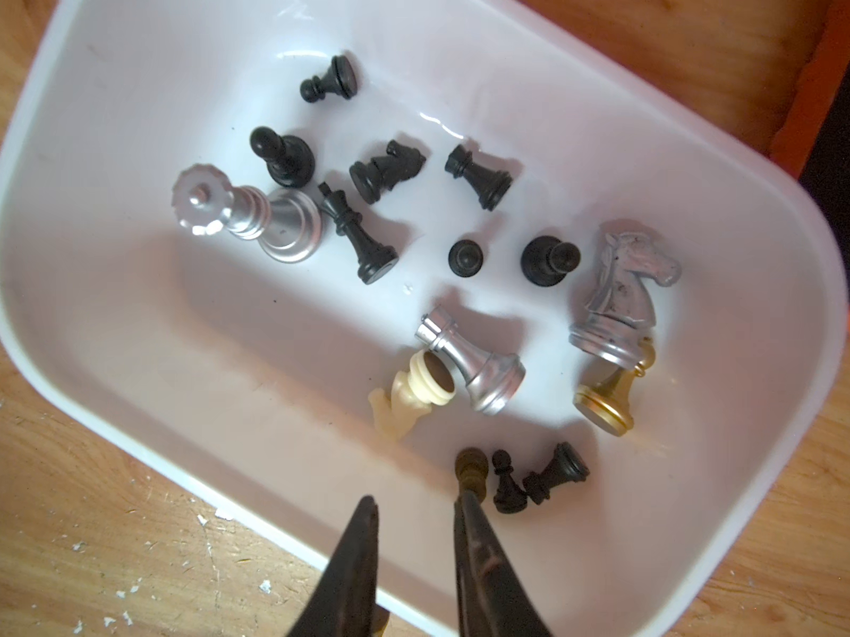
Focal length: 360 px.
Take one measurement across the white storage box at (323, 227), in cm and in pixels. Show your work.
True size: about 24.7 cm
Endpoints: (38, 54), (764, 497)
Size in pixels = sqrt((764 - 38)^2 + (497 - 54)^2) = 850 px
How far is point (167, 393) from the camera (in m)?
0.137
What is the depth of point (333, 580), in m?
0.068
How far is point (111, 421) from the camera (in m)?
0.116
